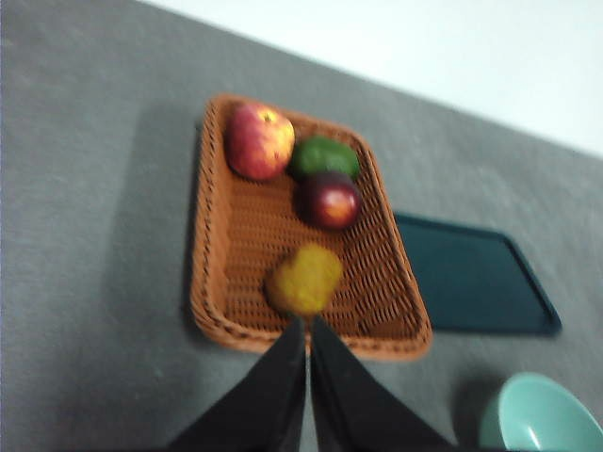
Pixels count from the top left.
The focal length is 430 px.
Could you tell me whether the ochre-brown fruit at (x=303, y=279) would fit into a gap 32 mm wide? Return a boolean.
False

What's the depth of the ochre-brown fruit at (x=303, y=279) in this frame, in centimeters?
34.1 cm

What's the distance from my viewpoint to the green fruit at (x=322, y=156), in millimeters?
455 mm

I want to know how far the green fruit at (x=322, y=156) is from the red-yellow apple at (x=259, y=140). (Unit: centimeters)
7.5 cm

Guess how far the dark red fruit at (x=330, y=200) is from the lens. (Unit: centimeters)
41.6 cm

